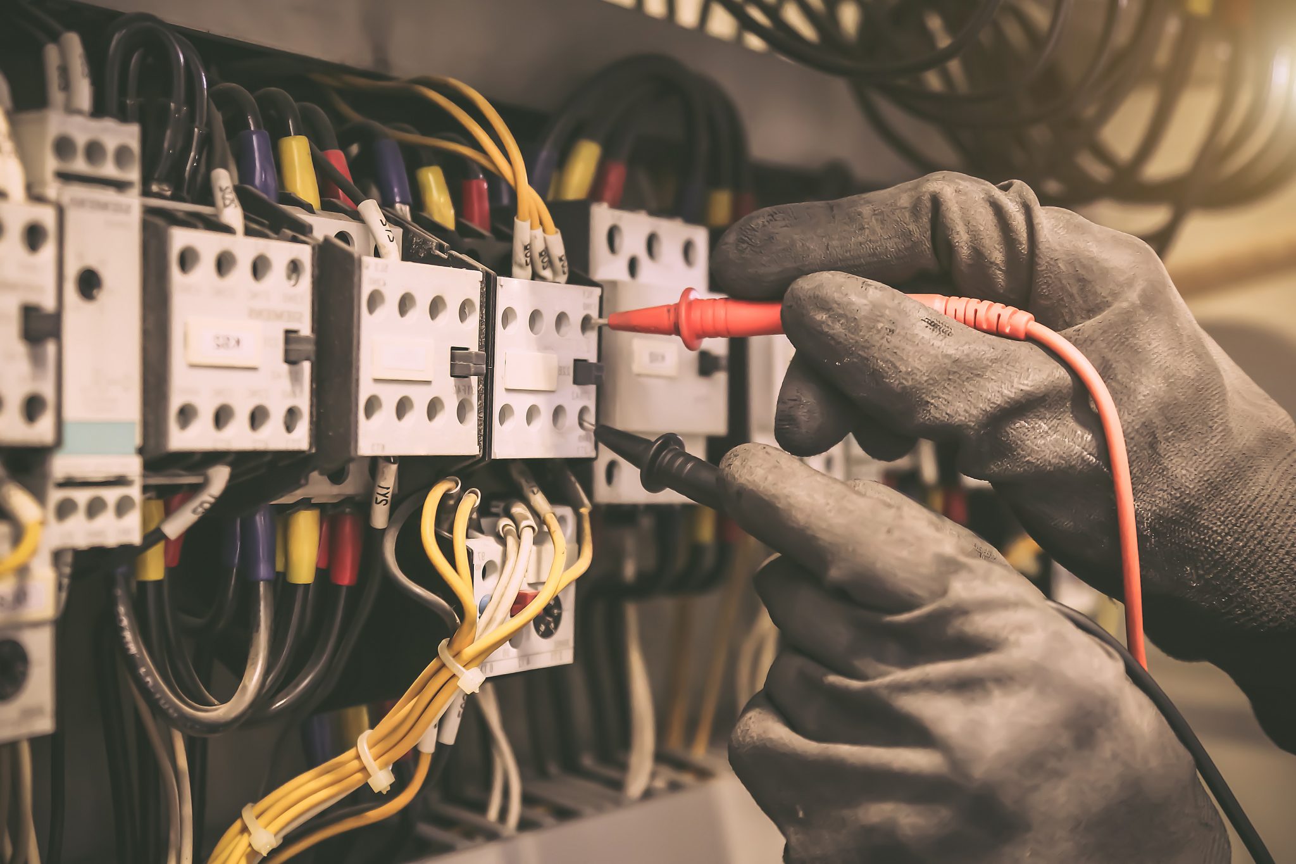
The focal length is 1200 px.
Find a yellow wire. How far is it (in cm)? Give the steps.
Location: (467, 154)
Opposite edges: (324, 90), (555, 225)
Size in pixels = √((555 - 324)² + (225 - 90)²) = 268 px
Physical size ≈ 6.2 cm
Distance from the camera = focal length × physical size / size in pixels = 1200 × 6.2 / 268 = 27.8 cm
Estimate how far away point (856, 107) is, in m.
0.400
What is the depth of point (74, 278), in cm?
20.8
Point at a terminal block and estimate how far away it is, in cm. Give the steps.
Location: (227, 342)
Opposite edges: (217, 233), (235, 451)
Size in pixels = √((235 - 217)² + (451 - 233)²) = 219 px
Physical size ≈ 4.1 cm
Distance from the camera = focal length × physical size / size in pixels = 1200 × 4.1 / 219 = 22.5 cm
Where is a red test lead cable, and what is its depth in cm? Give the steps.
Location: (972, 315)
Opposite edges: (610, 315), (1127, 470)
Size in pixels = √((1127 - 610)² + (470 - 315)²) = 540 px
Physical size ≈ 11.3 cm
Distance from the camera = focal length × physical size / size in pixels = 1200 × 11.3 / 540 = 25.1 cm
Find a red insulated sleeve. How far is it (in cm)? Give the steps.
Location: (703, 319)
Opposite edges: (608, 320), (781, 318)
Size in pixels = √((781 - 608)² + (320 - 318)²) = 173 px
Physical size ≈ 3.8 cm
Distance from the camera = focal length × physical size / size in pixels = 1200 × 3.8 / 173 = 26.4 cm
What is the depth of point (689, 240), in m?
0.325
